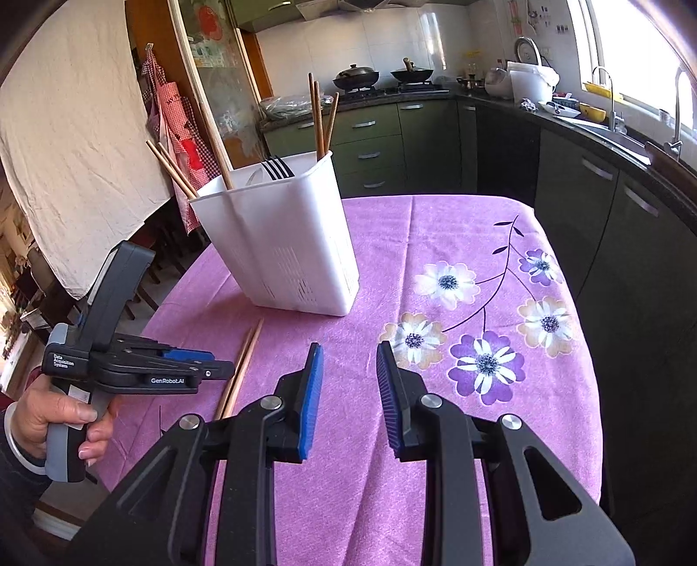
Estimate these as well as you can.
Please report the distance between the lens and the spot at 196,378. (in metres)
0.171 m

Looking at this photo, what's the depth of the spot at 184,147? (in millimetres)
946 mm

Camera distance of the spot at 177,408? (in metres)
0.234 m

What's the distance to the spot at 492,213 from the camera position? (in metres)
0.362 m

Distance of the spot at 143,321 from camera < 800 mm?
No

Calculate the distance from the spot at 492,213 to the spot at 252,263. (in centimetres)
34.9 cm

